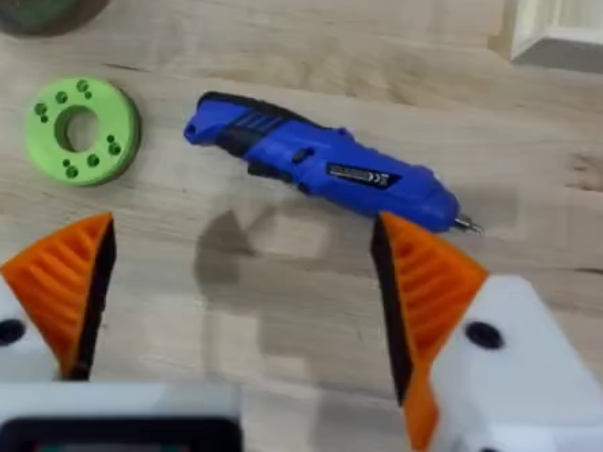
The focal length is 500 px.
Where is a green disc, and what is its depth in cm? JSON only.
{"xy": [91, 166], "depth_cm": 39.1}
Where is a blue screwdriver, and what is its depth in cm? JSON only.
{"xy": [309, 154], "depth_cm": 31.9}
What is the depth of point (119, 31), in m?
0.413
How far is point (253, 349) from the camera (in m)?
0.388
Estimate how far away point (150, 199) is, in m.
0.402
